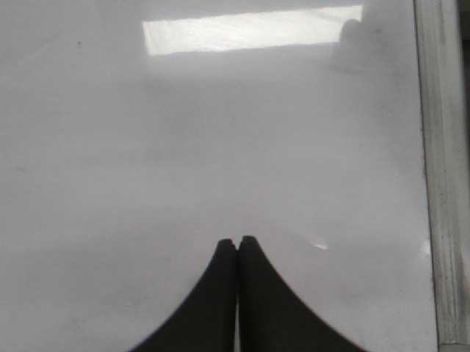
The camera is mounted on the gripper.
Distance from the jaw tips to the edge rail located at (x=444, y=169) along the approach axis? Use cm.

5.9 centimeters

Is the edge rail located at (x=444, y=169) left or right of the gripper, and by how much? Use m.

right 0.097 meters

